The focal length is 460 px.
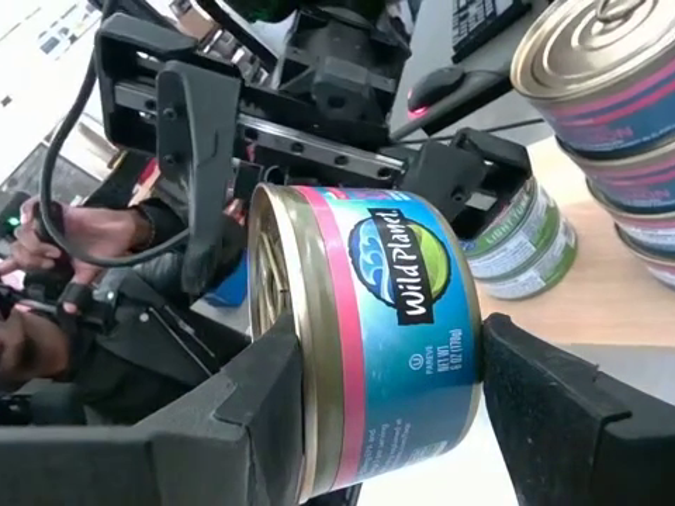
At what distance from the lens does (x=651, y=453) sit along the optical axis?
0.166ft

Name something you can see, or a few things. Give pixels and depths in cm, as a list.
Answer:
- held tin (374, 331): 9.2 cm

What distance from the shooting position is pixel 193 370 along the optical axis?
789 mm

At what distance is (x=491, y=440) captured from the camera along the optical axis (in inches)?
18.29

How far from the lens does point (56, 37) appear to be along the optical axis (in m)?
3.77

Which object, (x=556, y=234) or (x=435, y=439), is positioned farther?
(x=556, y=234)

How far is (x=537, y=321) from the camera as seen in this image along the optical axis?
1.060 ft

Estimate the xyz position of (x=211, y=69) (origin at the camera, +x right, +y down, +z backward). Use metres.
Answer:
(-0.049, -0.072, -0.179)

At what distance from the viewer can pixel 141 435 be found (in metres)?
0.04

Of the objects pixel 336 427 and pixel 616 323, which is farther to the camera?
pixel 616 323

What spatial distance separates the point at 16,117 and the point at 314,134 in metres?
4.34

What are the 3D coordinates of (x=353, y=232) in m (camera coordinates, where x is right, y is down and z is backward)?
(0.004, -0.004, -0.098)

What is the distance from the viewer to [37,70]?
369.7 centimetres

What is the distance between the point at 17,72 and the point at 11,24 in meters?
0.37

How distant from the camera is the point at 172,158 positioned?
0.634ft

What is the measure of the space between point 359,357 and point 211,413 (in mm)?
37

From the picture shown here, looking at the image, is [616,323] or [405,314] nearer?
[405,314]
